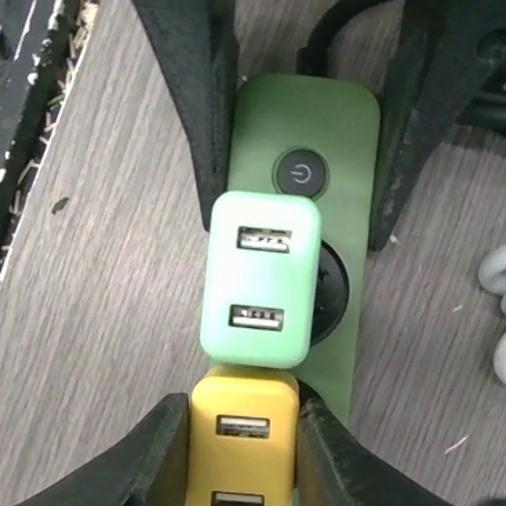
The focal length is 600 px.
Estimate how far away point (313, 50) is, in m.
0.207
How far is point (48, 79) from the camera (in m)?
0.212
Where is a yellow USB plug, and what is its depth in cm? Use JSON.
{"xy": [244, 399], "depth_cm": 13.6}
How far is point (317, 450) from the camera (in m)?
0.108
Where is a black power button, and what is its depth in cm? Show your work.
Pixel: (301, 171)
Endpoints: (276, 168), (326, 176)
Span in pixels = sqrt((326 - 276)**2 + (176 - 168)**2) = 51 px
True span ~ 1.5 cm
Depth = focal length * true span / span in pixels = 600 * 1.5 / 51 = 17.6 cm
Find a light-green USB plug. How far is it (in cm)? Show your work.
Pixel: (265, 224)
Endpoints: (253, 366), (269, 193)
Span in pixels = sqrt((269 - 253)**2 + (366 - 193)**2) = 174 px
True span ~ 3.9 cm
Depth = focal length * true span / span in pixels = 600 * 3.9 / 174 = 13.4 cm
